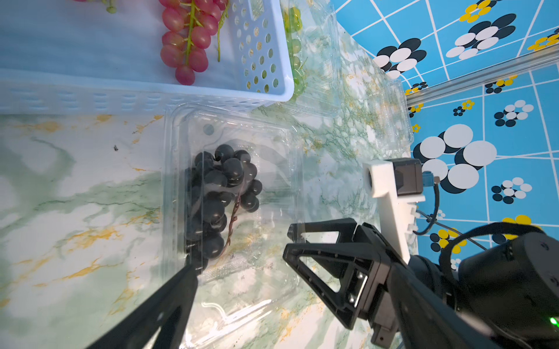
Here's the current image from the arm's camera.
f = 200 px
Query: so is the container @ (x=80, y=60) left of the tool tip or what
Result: yes
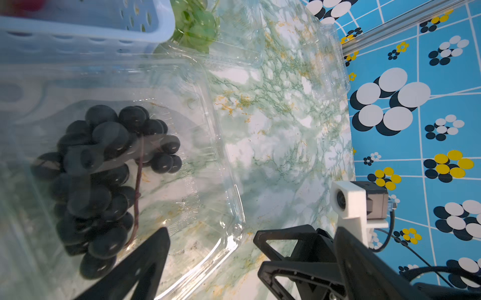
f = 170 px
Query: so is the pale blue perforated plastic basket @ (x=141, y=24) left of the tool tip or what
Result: yes
